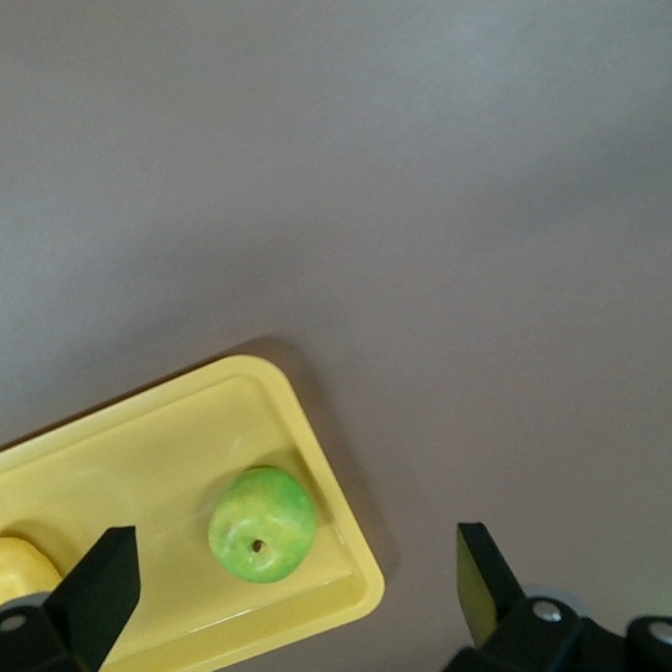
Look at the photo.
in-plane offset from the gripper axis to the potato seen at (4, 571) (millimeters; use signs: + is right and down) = [-243, 151]
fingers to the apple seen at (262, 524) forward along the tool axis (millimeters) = 215
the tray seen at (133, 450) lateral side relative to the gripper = left
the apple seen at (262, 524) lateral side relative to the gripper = left
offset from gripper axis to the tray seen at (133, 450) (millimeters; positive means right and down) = [-149, 63]
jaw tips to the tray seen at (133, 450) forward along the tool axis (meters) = 0.271
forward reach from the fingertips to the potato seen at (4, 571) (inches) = 9.5
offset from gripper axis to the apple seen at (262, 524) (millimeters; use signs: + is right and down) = [-38, 99]
